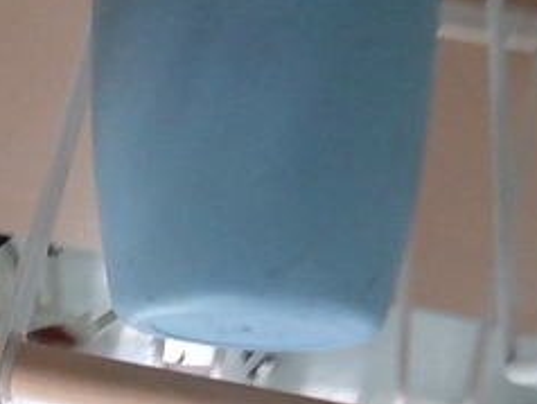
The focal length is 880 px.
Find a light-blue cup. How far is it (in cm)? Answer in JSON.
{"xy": [262, 46], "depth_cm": 16.7}
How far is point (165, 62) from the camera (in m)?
0.175
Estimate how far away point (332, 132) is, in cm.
16.6
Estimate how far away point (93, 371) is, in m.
0.207
